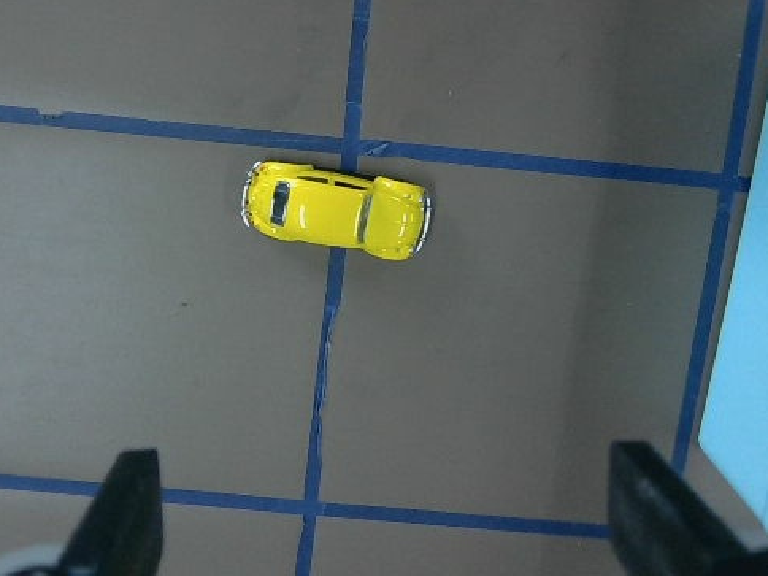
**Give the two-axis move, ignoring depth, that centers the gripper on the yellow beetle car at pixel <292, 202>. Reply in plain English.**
32 mm to the left and 24 mm up in the gripper's own frame.

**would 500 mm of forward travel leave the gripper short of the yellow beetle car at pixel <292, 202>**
No

